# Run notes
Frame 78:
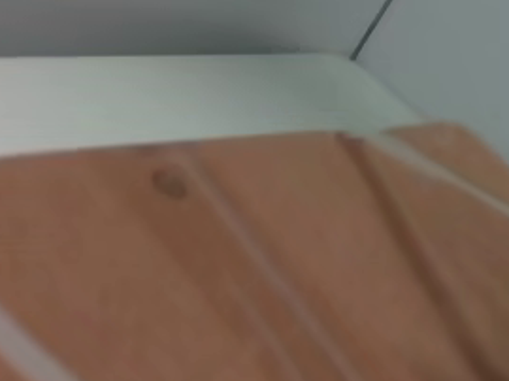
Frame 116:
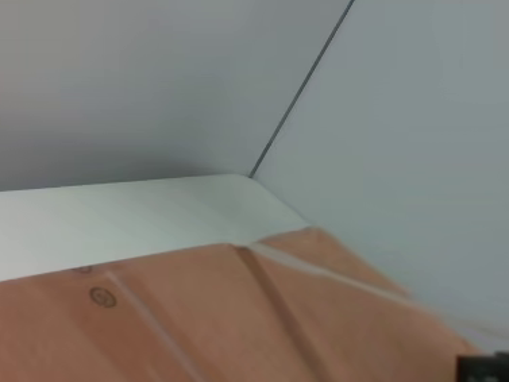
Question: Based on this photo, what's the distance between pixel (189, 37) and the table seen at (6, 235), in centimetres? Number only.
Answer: 26.0

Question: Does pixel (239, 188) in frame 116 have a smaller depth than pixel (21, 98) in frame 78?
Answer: nope

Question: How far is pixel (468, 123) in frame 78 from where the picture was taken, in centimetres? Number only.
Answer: 87.0

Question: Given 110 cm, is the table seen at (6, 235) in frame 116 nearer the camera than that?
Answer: yep

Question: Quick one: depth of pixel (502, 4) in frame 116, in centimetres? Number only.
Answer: 75.6

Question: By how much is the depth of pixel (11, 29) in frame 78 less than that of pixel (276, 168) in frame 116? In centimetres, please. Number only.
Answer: 19.6

